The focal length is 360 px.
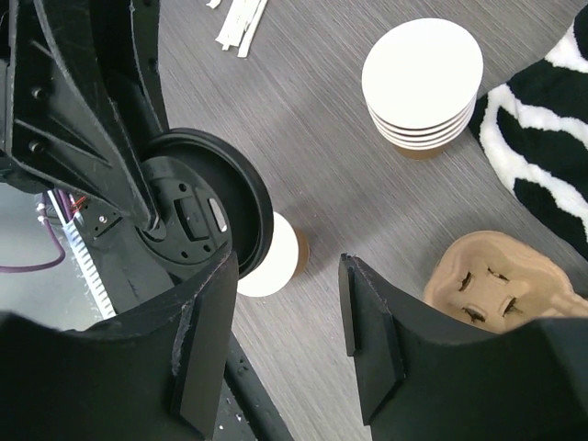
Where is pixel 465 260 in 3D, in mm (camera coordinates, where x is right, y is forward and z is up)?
(160, 336, -38)

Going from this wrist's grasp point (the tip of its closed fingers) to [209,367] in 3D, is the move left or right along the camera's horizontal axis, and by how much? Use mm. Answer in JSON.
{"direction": "left", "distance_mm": 22}

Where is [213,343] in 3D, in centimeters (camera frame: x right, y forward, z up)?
(-2.4, 10.6, -3.6)

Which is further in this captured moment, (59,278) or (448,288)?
(59,278)

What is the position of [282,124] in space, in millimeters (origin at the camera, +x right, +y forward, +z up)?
(-16, 462, 123)

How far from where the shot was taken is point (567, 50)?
0.310 metres

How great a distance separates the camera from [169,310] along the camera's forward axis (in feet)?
0.280

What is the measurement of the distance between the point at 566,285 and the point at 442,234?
121mm

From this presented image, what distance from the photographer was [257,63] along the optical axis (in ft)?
1.580

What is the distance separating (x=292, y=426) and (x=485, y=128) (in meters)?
0.398

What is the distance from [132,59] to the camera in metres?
0.185

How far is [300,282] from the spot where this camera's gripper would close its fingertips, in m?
0.291

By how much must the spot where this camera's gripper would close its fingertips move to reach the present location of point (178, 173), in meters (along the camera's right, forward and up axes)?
(-0.053, 0.023, 0.040)

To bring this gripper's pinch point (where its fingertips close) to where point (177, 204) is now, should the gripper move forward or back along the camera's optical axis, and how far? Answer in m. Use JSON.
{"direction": "forward", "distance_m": 0.035}

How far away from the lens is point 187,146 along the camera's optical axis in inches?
7.12

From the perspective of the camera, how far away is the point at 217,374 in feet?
0.371

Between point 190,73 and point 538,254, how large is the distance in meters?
0.480

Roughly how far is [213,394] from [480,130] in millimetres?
375

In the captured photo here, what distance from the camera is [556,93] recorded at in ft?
1.034

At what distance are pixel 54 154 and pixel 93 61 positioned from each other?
5.8 centimetres

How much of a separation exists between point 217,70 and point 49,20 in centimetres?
38.0

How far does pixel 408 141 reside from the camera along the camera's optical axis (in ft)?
1.008

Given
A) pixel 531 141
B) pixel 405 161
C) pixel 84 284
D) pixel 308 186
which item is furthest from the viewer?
pixel 84 284

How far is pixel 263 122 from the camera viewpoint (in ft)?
1.545

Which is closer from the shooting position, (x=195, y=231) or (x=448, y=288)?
(x=195, y=231)

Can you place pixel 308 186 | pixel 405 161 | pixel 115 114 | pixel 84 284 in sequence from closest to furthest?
pixel 115 114 → pixel 405 161 → pixel 308 186 → pixel 84 284
